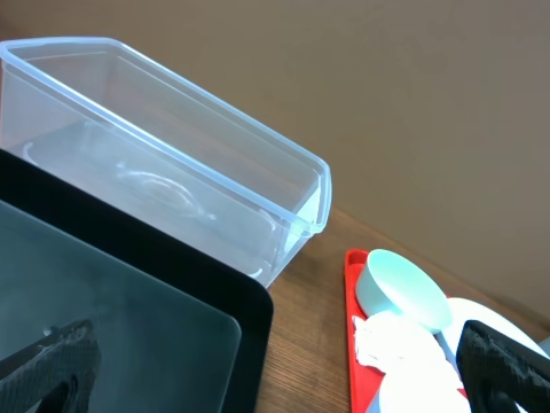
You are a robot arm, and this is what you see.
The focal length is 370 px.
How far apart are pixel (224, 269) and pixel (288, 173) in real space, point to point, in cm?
Straight line: 21 cm.
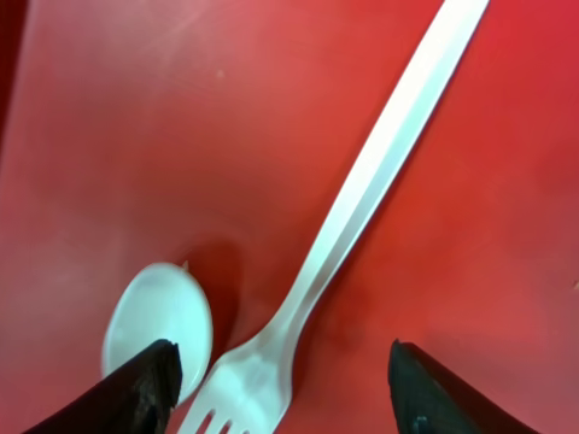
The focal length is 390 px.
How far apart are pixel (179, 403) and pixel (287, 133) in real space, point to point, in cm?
Straight line: 9 cm.
